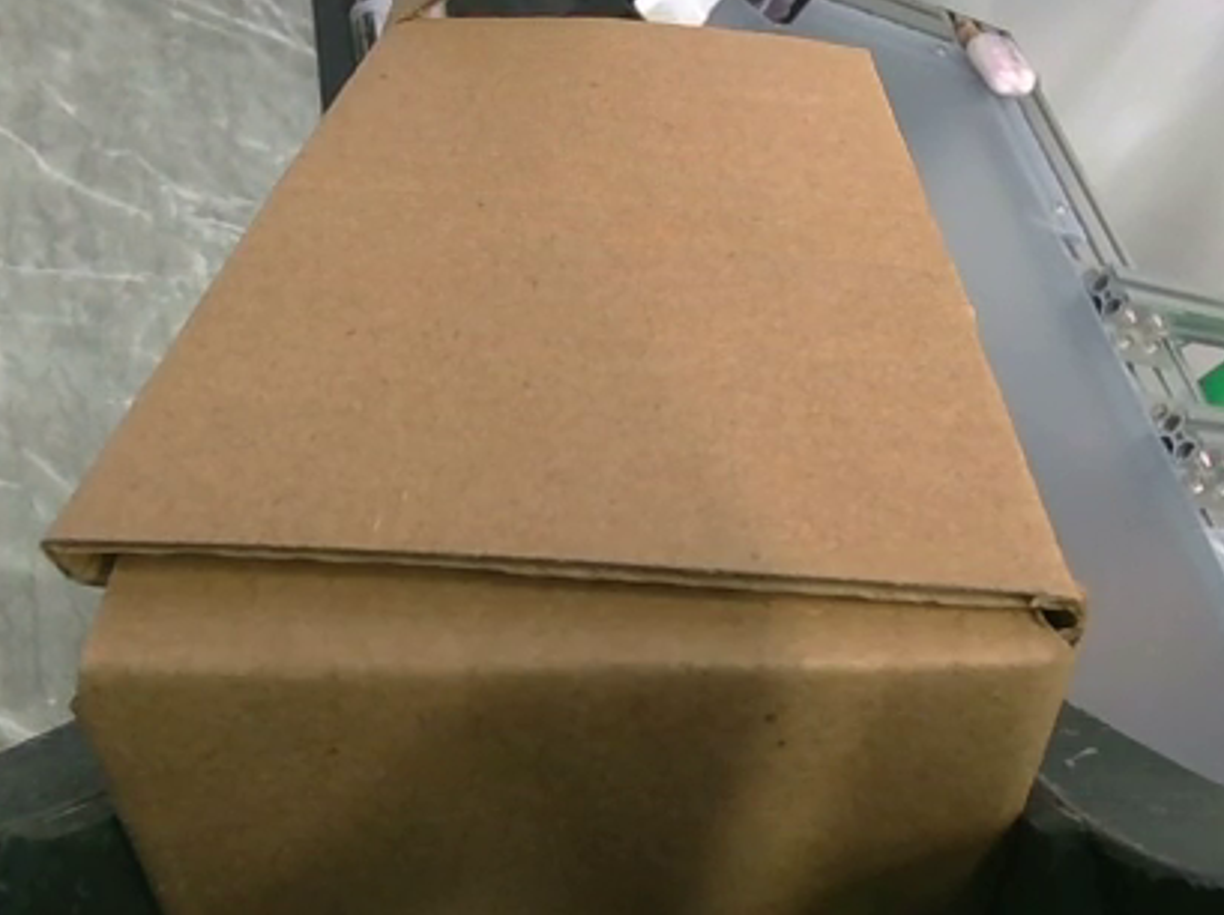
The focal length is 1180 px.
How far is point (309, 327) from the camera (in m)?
0.08
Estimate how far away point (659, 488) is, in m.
0.07
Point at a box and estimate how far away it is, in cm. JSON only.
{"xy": [576, 671], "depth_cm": 6.4}
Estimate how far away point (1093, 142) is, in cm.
125.0
